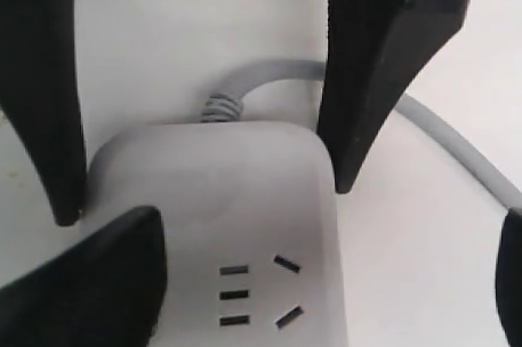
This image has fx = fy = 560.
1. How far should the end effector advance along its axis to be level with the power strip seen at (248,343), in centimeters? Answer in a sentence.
Looking down the gripper's axis, the fingertips are behind the power strip seen at (248,343) by 1.6cm.
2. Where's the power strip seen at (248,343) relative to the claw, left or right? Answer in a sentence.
To reach the power strip seen at (248,343), the hand has to go left.
